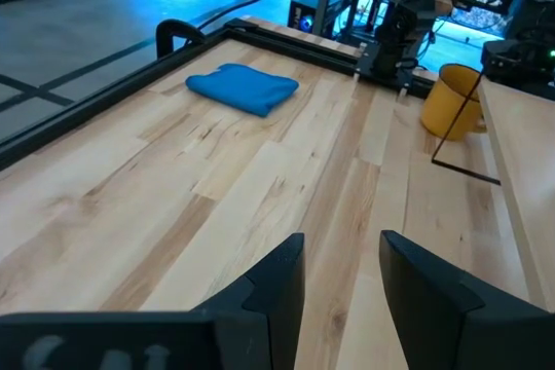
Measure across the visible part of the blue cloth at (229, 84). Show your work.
True size ≈ 15.4 cm
Edge pixels: (198, 75), (284, 100)
Apparent size = √((284 − 198)² + (100 − 75)²) = 90 px
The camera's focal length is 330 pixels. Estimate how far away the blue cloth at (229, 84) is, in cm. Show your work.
Depth = focal length × true size / apparent size = 330 × 15.4 / 90 = 56.5 cm
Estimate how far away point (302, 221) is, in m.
0.399
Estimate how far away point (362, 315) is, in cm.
32.5
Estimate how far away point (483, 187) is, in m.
0.529
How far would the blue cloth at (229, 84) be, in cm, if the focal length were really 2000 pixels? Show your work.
Depth = focal length × true size / apparent size = 2000 × 15.4 / 90 = 342.2 cm
